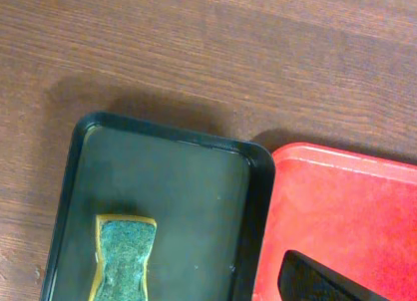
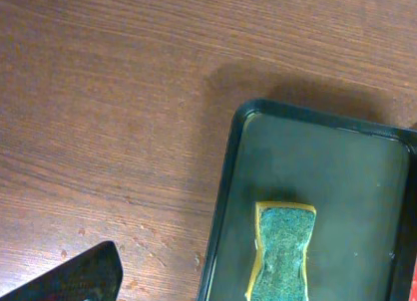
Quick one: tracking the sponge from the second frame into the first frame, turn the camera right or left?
left
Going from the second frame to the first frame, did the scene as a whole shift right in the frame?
no
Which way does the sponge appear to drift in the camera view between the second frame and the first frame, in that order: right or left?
left
